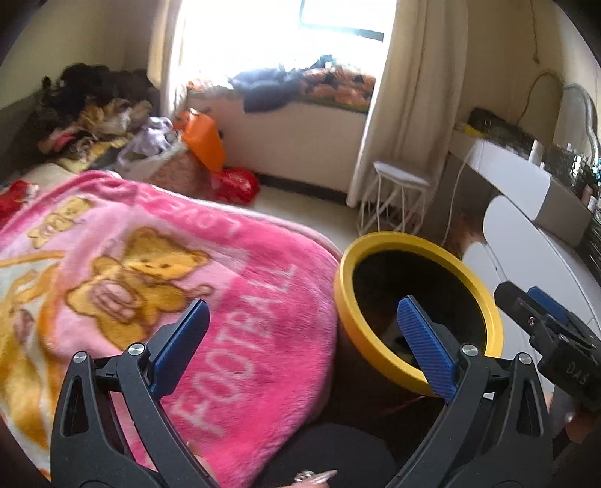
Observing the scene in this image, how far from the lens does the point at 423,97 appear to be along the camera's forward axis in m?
0.968

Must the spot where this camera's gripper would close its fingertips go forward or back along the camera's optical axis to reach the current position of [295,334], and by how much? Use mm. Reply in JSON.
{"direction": "forward", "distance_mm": 109}

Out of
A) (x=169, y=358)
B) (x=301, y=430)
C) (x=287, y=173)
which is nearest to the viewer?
(x=169, y=358)

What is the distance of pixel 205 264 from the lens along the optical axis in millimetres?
306

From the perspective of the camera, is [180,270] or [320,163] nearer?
[180,270]

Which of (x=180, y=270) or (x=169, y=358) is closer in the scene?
(x=169, y=358)

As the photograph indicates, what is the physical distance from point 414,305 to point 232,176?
1.533m

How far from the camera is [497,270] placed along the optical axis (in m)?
0.519

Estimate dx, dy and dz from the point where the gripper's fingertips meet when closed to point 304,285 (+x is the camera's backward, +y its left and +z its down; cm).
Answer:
(-16.7, -0.6, 2.5)

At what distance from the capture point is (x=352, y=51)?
1192 millimetres

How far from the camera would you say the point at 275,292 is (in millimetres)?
280

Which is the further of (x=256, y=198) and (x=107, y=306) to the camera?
(x=256, y=198)

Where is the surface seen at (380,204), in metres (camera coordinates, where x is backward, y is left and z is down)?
(-1.197, -0.437, -0.188)

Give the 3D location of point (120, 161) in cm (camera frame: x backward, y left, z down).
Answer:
(-104.0, 110.5, -47.5)

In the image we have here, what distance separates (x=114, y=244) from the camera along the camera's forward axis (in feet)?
0.947

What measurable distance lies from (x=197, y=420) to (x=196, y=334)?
12.7cm

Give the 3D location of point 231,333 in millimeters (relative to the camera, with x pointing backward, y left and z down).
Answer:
(-223, 73, 100)

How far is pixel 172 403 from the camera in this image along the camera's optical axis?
14.2 centimetres

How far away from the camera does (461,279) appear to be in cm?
32.4

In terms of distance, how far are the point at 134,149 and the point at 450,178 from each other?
195.2cm

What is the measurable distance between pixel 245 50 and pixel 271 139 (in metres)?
0.936

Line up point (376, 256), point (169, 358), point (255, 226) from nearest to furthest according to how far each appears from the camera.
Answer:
point (169, 358)
point (376, 256)
point (255, 226)

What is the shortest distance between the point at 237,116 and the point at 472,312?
166.6 centimetres

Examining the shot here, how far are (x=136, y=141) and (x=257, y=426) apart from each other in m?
1.565

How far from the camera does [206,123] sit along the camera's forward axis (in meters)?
1.268

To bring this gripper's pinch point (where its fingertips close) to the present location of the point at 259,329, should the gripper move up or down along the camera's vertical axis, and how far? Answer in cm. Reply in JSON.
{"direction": "down", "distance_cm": 6.3}

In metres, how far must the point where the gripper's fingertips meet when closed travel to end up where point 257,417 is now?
0.126
